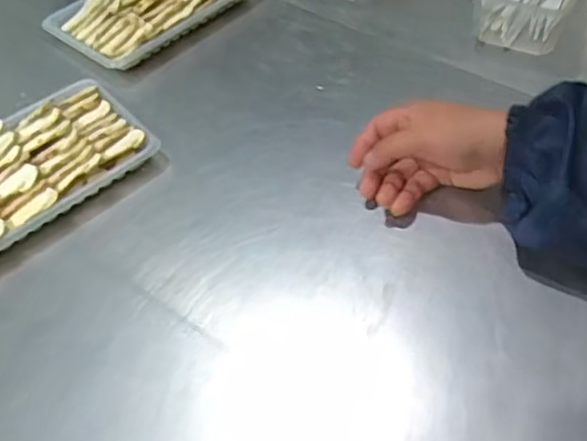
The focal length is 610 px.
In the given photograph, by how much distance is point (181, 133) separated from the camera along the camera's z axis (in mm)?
612

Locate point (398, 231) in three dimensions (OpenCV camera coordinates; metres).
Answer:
(0.091, 0.009, 0.512)

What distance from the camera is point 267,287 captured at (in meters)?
0.502

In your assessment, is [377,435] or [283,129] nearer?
[377,435]

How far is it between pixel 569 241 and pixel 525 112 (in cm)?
10.4

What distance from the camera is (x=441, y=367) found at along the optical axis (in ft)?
1.435

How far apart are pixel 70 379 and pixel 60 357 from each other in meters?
0.022

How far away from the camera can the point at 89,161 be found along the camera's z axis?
22.98 inches

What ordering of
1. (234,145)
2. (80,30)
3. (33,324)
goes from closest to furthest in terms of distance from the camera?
(33,324), (234,145), (80,30)

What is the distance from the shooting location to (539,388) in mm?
415

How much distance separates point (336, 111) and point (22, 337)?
1.071 ft

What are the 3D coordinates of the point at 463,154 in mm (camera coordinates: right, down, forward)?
(136, -52, 468)

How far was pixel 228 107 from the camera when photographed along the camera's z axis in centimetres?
62.7

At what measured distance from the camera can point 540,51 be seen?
2.014 ft

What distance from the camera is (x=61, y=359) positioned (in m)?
0.511

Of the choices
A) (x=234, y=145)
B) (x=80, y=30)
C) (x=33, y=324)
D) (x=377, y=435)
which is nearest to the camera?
(x=377, y=435)

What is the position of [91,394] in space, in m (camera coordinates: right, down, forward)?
(-0.139, 0.123, 0.489)

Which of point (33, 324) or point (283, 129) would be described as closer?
point (33, 324)

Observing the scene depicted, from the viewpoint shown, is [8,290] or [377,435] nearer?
[377,435]

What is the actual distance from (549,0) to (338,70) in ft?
0.874

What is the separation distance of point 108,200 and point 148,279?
101 millimetres

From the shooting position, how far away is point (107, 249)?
0.552m

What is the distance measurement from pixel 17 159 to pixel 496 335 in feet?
1.473
